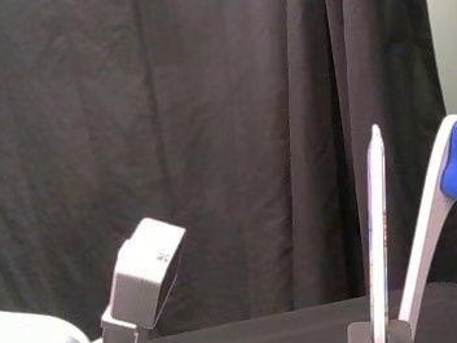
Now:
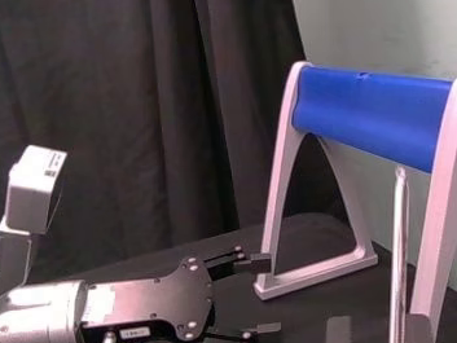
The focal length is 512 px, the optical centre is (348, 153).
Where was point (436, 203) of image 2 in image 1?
out of view
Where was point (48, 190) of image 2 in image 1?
[158, 279]
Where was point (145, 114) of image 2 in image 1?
[276, 160]
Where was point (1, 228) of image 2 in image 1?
[106, 318]
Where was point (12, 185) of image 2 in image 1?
[120, 271]
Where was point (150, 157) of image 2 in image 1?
[279, 204]
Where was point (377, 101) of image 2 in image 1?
out of view
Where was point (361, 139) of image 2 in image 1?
out of view
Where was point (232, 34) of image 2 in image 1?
[369, 80]
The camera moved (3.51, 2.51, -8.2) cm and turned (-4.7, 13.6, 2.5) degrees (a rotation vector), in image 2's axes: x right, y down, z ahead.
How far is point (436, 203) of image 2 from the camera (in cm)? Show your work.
In image 1: out of view, so can't triangulate
Depth ≈ 35.4 cm
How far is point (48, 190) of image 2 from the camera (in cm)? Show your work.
In image 1: (158, 279)
Lens distortion: small
Without the rotation = (158, 279) rotated by (4.7, -13.6, -2.5) degrees = (14, 260)
Shift in y = 260 - 190 = 70 px
Pixels from centre = 260 - 153 = 107 px
Depth = (focal length · move down - pixels from centre · move ahead) / shift = (512 · 2.51 - 107 · (-8.2)) / 70 = (1285.12 - (-877.4)) / 70 = 2162.52 / 70 = 30.9 cm
